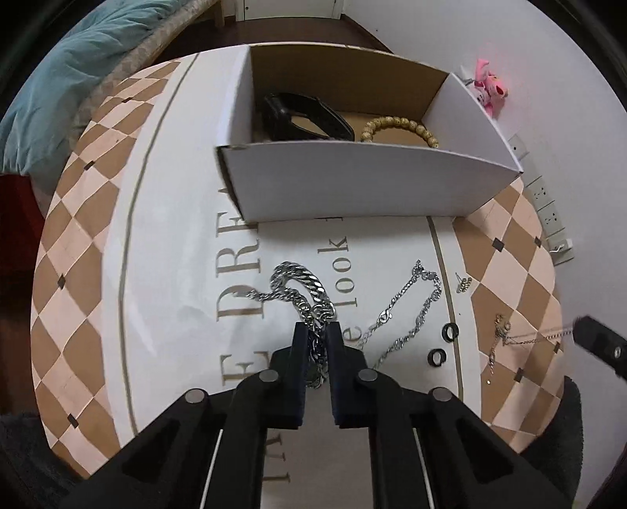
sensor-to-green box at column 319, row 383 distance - not found
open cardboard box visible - yes
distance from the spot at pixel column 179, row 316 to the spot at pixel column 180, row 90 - 25.1 centimeters
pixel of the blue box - no blue box in view
